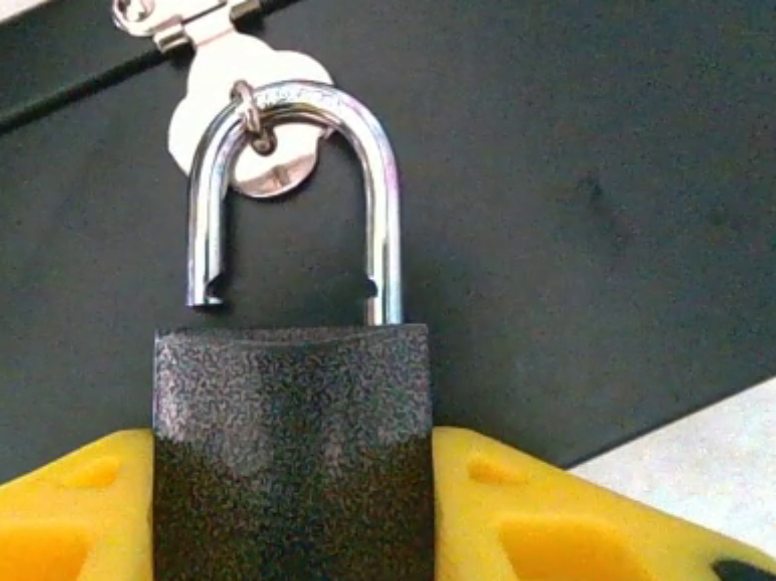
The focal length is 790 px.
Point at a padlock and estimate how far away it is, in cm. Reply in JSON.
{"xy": [292, 489], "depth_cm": 8.5}
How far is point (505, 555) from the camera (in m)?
0.065
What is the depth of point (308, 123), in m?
0.103
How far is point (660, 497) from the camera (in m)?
0.253
